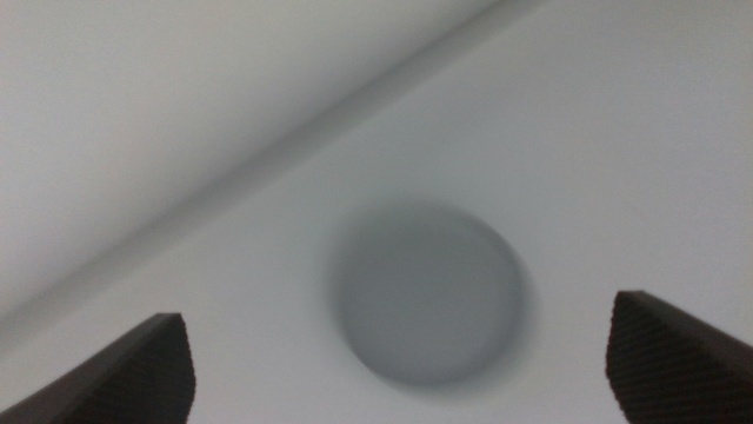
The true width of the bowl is 0.192 meters.
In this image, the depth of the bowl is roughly 0.536 meters.
